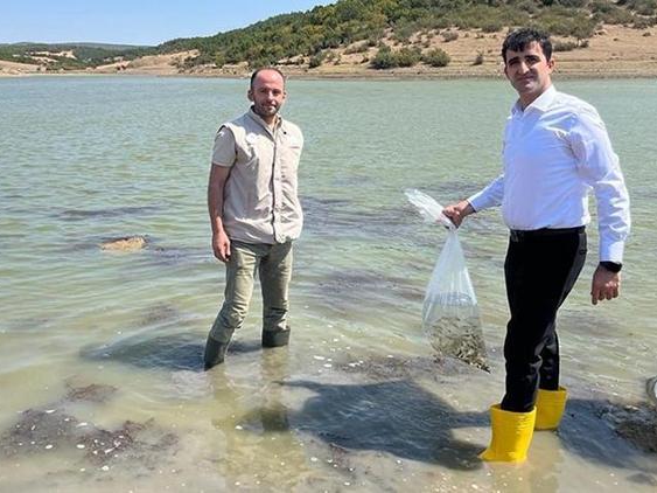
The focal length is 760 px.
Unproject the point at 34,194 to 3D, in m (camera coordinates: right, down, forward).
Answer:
(-5.13, -0.91, 13.05)

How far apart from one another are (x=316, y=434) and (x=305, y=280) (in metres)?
3.60

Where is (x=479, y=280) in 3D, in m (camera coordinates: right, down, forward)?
(1.59, 0.37, 8.16)

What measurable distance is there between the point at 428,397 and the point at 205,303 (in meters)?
2.82

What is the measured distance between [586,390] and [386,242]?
15.6 feet

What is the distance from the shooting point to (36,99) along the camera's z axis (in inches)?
1621

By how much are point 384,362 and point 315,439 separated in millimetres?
1390

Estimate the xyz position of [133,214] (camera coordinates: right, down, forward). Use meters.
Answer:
(-3.00, -0.49, 11.57)

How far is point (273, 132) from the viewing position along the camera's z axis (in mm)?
5086

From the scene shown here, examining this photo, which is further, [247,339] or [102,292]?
[102,292]

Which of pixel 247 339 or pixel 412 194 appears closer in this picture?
pixel 412 194

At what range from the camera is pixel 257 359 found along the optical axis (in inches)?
229

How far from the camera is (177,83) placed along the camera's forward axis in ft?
212

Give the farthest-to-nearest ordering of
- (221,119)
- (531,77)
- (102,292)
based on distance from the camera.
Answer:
(221,119)
(102,292)
(531,77)

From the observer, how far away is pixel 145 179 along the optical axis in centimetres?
1500

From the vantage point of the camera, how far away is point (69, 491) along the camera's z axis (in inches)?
154

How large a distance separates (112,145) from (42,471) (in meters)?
17.1

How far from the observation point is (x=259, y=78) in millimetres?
4937

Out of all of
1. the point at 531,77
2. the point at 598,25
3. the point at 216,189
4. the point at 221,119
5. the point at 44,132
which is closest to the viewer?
the point at 531,77

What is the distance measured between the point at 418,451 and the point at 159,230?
682 centimetres

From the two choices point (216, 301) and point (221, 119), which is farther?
point (221, 119)

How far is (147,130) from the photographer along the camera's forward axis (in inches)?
955

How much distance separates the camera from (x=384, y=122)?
2561 centimetres
